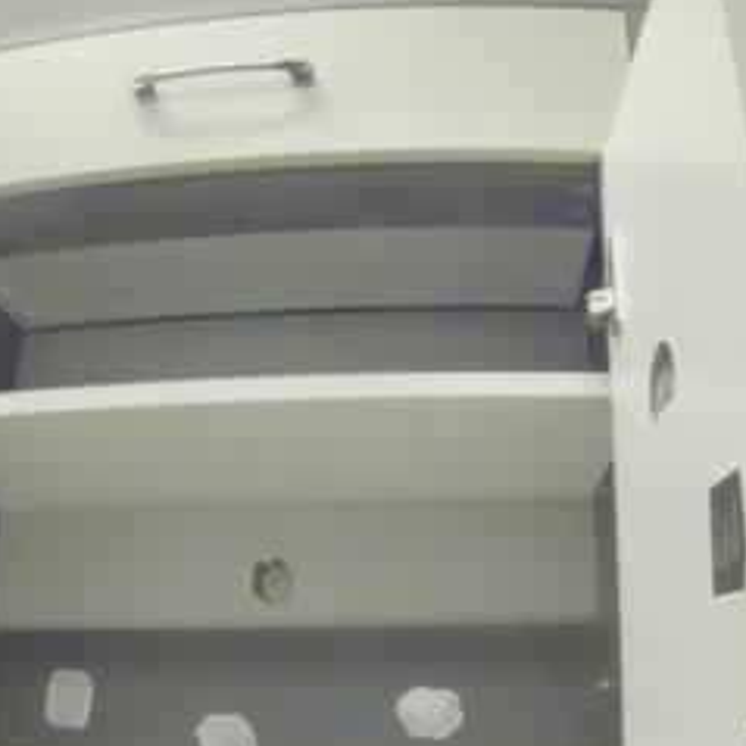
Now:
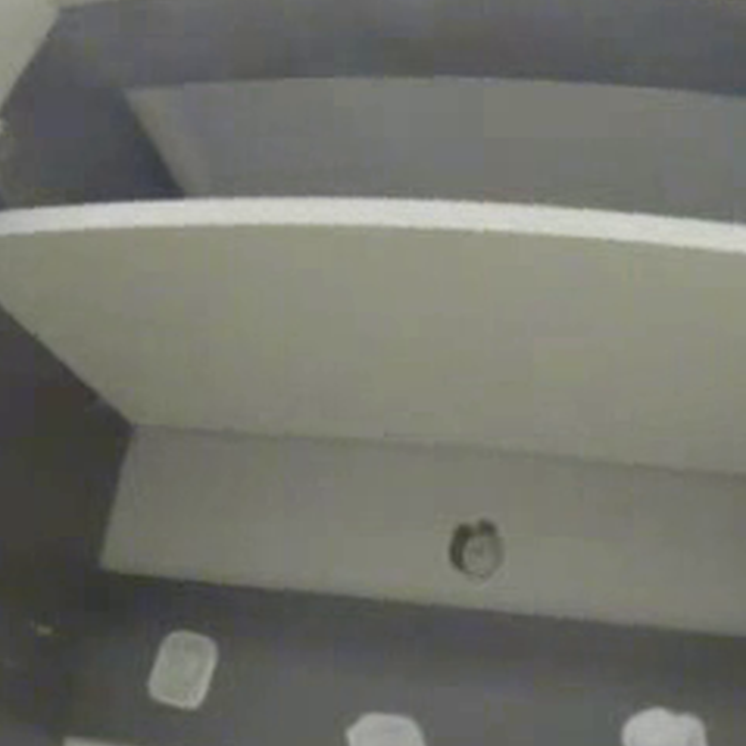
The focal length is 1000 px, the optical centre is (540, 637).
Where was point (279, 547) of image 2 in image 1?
[124, 596]
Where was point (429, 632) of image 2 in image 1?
[244, 648]
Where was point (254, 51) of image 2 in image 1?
[35, 230]
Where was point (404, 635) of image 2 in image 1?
[226, 652]
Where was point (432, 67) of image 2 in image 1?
[172, 227]
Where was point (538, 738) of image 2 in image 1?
[336, 718]
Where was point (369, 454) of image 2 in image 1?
[180, 515]
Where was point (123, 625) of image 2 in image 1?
[19, 670]
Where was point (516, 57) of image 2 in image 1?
[233, 214]
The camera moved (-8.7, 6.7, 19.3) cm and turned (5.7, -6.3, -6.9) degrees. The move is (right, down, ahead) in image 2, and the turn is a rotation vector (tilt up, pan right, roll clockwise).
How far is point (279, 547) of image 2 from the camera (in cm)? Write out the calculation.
Match in image 1: (124, 596)
Lens distortion: too large to triangulate
Depth ≈ 59.8 cm
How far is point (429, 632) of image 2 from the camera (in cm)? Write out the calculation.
Match in image 1: (244, 648)
Lens distortion: too large to triangulate
Depth ≈ 58.5 cm
